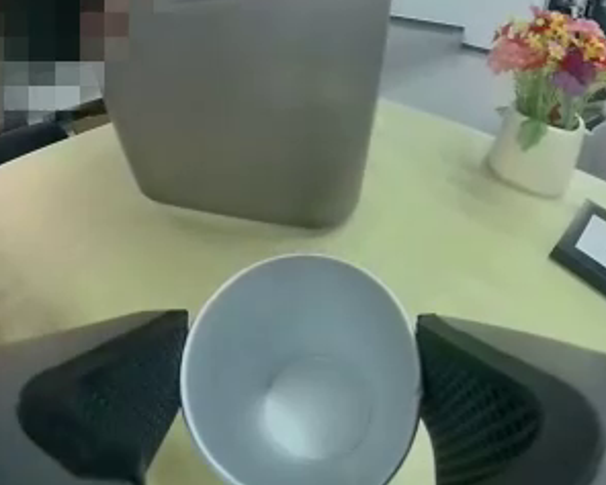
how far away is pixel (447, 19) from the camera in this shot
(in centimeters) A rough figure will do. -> 433 centimeters
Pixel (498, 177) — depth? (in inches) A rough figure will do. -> 13 inches
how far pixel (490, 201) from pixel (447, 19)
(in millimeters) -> 6208 millimeters
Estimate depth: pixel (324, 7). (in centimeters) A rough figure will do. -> 12 centimeters
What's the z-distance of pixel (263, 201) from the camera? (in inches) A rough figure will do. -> 10 inches
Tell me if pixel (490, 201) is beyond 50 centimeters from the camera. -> no
